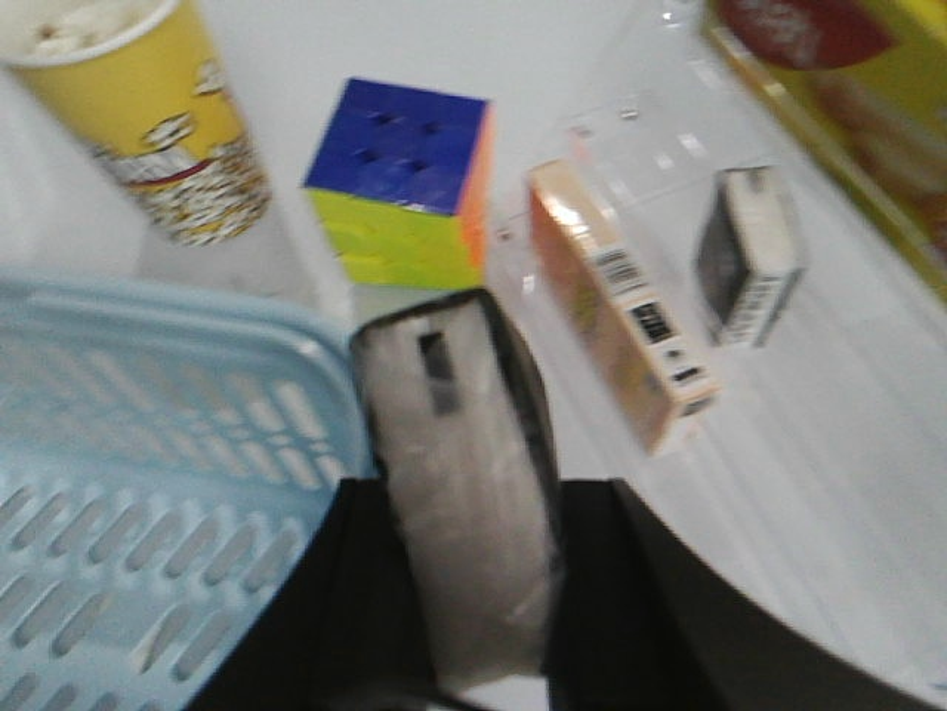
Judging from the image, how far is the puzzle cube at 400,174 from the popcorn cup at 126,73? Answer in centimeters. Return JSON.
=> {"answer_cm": 13.9}
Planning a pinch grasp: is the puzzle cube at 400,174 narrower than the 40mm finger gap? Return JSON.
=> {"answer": false}
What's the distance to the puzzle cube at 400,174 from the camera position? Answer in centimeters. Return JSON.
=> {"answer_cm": 39.9}
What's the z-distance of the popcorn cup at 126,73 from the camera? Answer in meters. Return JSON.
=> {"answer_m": 0.348}
